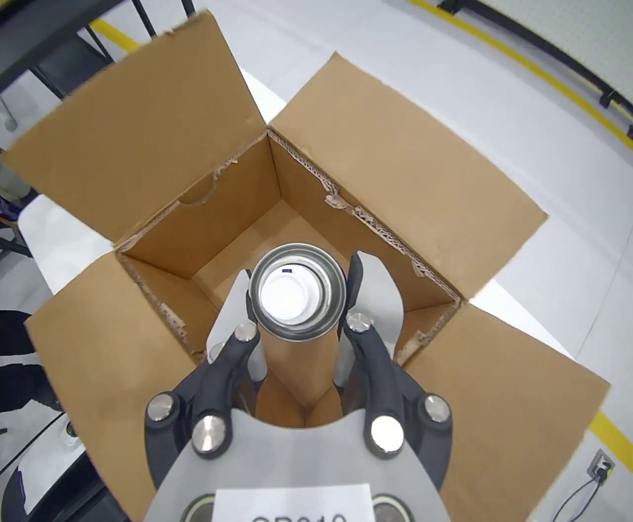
In terms of depth, which comes first from the camera: the spot at x=184, y=164 or the spot at x=553, y=274? Reply in plain English.
Answer:
Should be the spot at x=184, y=164.
depth from camera for the open box at x=396, y=163
Reply in plain English.
Answer:
Close to 0.252 metres.
So how far away from us is the spot at x=149, y=109 in this picture? Reply in plain English.
Answer:
0.218 metres or so.
Checking: how far is the spot at x=385, y=132 from my camera right now? Reply in plain English.
Answer:
Maybe 0.256 metres.
